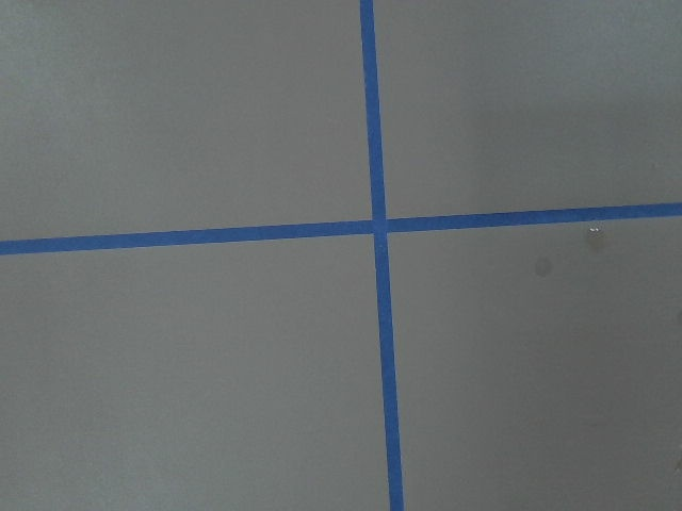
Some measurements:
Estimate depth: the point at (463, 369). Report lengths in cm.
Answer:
36.3 cm
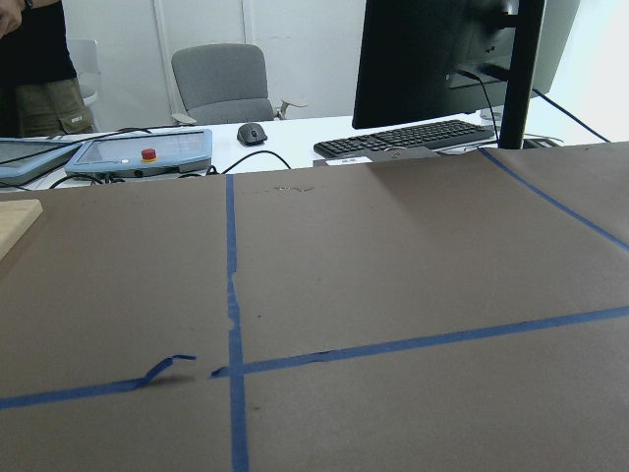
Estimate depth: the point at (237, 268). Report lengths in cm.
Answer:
44.7 cm
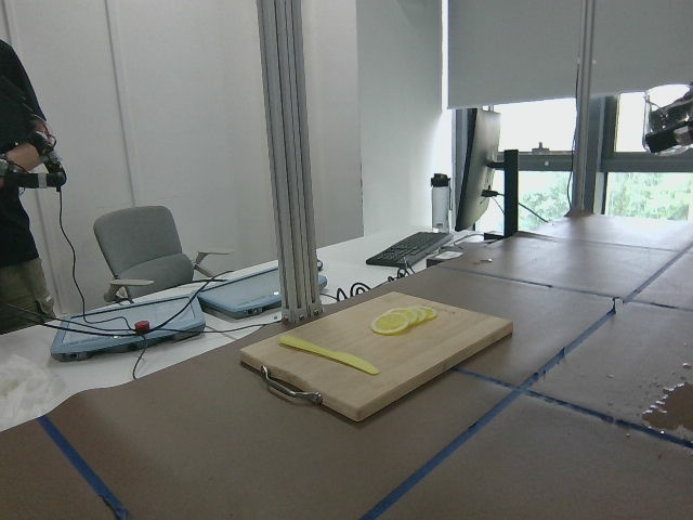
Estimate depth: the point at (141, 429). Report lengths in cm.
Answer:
55.7 cm
